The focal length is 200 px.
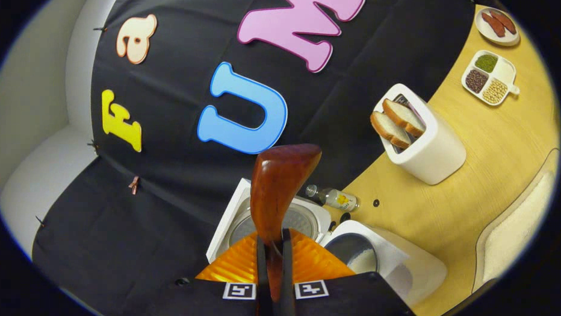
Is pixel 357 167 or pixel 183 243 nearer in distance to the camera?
pixel 357 167

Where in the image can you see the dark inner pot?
[354,254]

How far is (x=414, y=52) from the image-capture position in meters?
0.410

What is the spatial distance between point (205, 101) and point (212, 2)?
412 millimetres

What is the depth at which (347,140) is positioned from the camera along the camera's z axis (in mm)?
662

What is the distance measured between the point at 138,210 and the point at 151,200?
171 millimetres

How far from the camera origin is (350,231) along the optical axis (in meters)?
0.352

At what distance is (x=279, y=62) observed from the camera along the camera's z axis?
0.522m

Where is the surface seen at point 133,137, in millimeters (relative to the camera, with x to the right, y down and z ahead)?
(-676, -91, 700)

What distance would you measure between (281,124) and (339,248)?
1.554 ft

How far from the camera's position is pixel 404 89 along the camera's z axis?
13.96 inches

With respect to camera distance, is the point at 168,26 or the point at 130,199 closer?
the point at 168,26

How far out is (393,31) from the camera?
1.260 ft

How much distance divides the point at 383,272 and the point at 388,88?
0.571 m

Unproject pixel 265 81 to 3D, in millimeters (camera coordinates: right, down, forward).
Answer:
(-45, -273, 567)

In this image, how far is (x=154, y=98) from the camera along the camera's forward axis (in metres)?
0.631

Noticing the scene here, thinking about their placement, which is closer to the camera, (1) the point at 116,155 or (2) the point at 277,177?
(2) the point at 277,177

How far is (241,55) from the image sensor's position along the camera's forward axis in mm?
519
